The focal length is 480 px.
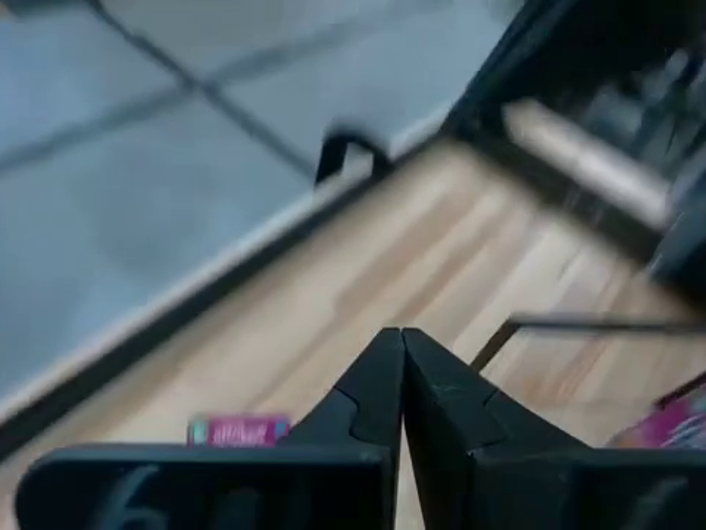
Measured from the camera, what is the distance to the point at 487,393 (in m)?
0.07

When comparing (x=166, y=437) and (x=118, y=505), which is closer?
(x=118, y=505)

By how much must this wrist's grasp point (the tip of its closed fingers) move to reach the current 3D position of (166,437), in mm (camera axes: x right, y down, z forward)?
(-158, 115, 263)

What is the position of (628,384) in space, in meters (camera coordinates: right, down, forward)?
(0.284, 0.123, 0.480)

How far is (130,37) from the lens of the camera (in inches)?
87.45

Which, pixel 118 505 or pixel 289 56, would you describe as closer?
pixel 118 505

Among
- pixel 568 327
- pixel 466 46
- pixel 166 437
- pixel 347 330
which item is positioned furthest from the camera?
pixel 466 46

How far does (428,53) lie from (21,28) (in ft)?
6.41

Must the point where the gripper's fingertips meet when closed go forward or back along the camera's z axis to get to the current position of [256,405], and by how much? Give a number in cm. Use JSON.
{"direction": "forward", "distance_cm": 29.1}

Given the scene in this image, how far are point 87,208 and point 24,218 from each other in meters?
0.18

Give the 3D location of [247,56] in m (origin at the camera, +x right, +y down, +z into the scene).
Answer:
(-0.503, -0.997, 2.288)

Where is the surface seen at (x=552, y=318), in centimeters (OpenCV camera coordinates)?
(21.9, 5.9, 51.6)

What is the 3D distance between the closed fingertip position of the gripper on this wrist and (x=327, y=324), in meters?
0.36

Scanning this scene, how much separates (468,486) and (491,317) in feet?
1.52

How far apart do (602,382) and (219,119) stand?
1834 millimetres

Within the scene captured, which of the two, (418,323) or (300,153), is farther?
(300,153)

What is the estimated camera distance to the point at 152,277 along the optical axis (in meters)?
1.45

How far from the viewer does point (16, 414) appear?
35.1cm

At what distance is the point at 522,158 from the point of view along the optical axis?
662mm

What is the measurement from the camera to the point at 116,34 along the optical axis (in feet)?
7.28

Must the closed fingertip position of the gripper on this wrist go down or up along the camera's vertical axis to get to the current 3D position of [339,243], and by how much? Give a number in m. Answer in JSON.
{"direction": "up", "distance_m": 0.043}

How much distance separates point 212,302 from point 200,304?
0.037 feet

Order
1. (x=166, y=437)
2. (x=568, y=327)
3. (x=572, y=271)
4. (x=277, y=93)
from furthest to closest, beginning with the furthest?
(x=277, y=93), (x=572, y=271), (x=568, y=327), (x=166, y=437)

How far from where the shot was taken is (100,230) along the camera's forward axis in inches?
60.34

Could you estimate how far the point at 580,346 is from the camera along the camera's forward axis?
0.50m

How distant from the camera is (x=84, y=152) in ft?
5.67

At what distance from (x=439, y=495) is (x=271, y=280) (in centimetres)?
42.0
